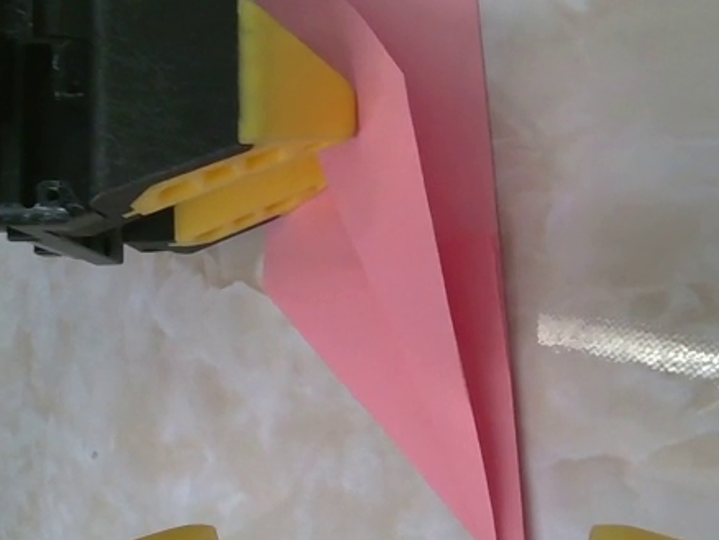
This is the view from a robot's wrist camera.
Which has the larger distance to the camera, point (168, 299) or point (141, 32)?
Answer:
Point (168, 299).
So how far is point (168, 299) from point (499, 230)?
Answer:
6.0 inches.
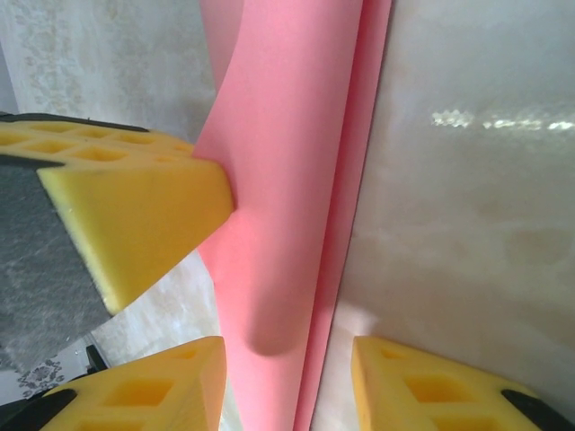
Which has the larger distance to the camera, point (442, 177) or point (99, 57)?
Answer:
Point (99, 57).
So how far is point (90, 345) from point (95, 339)?
Answer:
1.7 inches.
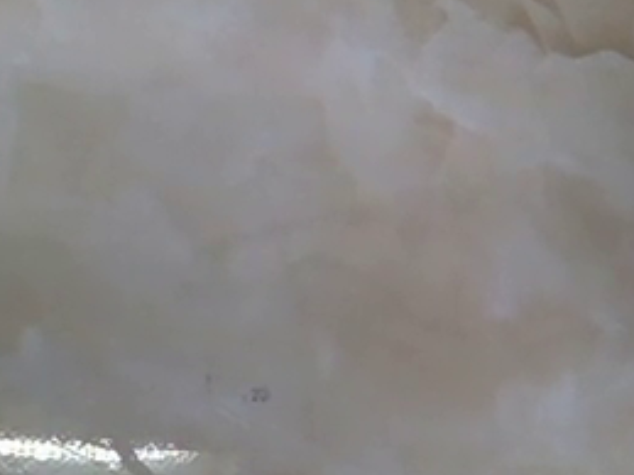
Which has the larger distance to the camera, point (507, 153) or point (128, 206)?
Answer:
Point (507, 153).
So how far is point (192, 415) from point (128, 206)?
Answer:
1.7 inches.
